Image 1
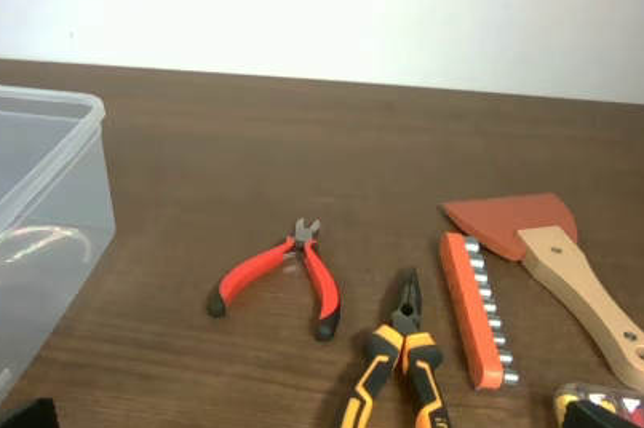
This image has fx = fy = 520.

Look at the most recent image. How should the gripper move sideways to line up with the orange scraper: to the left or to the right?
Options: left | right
right
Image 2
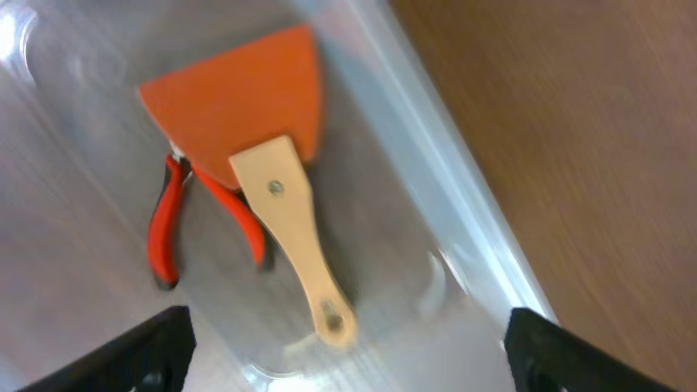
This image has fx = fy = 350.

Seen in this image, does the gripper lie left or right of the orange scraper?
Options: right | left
right
